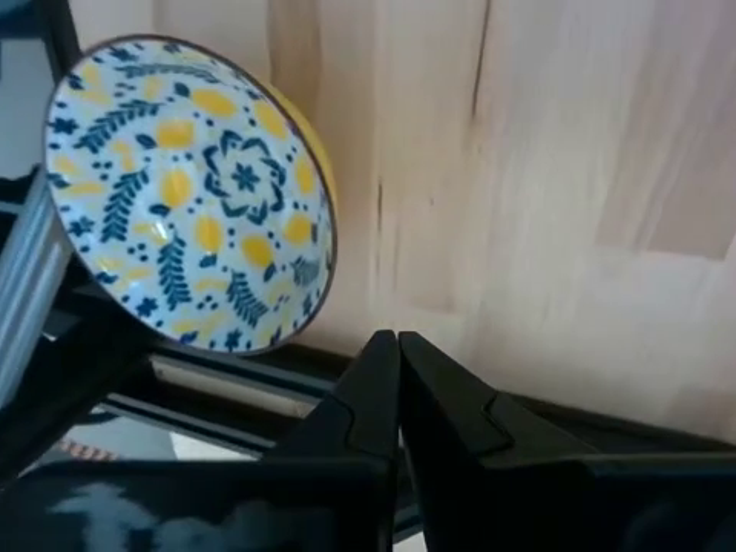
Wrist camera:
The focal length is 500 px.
Can you tell how far the patterned bowl @ (186,193) is from the camera? Use inches. No need to be exact.
Answer:
approximately 9 in
Which of these is closer to the viewer: the spot at (230,128) or the spot at (151,404)?
Answer:
the spot at (230,128)
So how far away from us is the spot at (647,112) in this picture? Use inches. No need to be exact.
Answer:
approximately 6 in
I'm trying to tell which is farther from the camera, the spot at (108,264) or the spot at (105,351).
Answer:
the spot at (105,351)
